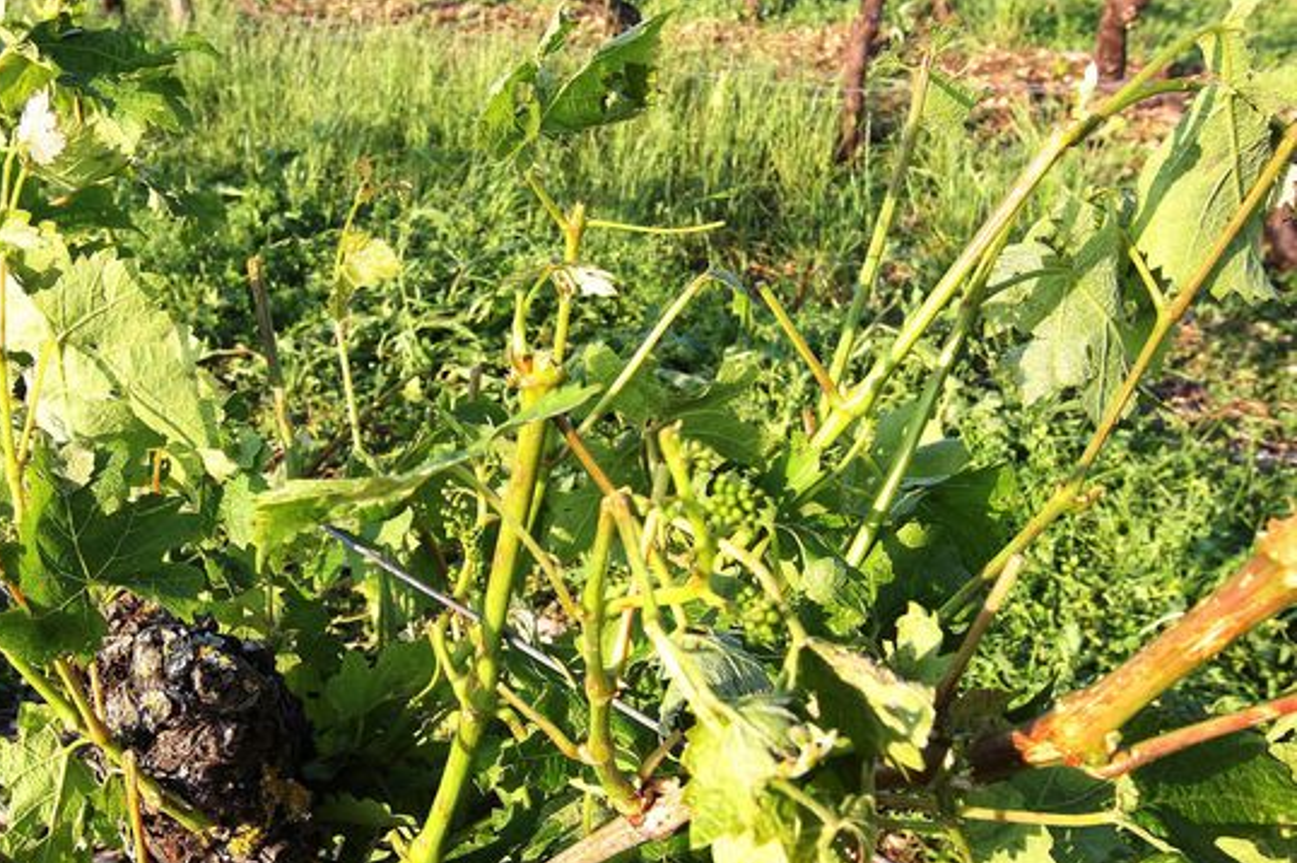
**Say which is more distant from the camera: point (179, 425) or the large green leaf @ (391, 485).**
point (179, 425)

**Say which is more distant from the camera: point (379, 755) or the bare stripped stem @ (979, 249).**
point (379, 755)

**Depth estimate for the grape leaf @ (1206, 196), please.**
95 centimeters

**How far does the camera sit from point (1100, 283)?**
99 centimeters

**What depth would a depth sensor at the camera report for point (1242, 182)?**
95 centimeters

**Measure the grape leaf @ (1206, 196) to the large green leaf @ (391, 485), straight line.**
41 centimeters

